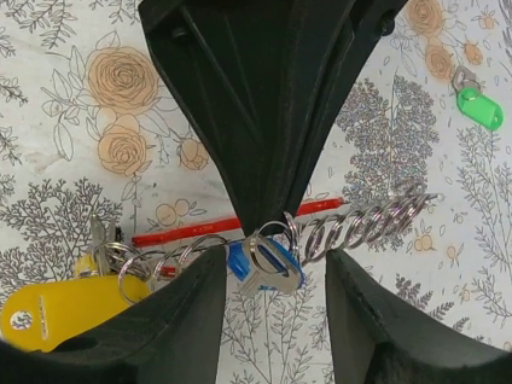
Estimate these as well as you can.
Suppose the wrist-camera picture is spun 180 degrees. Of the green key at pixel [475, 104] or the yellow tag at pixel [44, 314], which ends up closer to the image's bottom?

The green key.

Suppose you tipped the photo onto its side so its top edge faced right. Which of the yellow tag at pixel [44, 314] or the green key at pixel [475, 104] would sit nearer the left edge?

The yellow tag.

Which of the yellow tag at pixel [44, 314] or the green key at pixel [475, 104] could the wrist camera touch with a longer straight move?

The green key.

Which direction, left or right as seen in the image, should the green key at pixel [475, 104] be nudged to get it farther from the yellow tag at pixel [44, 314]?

Right.

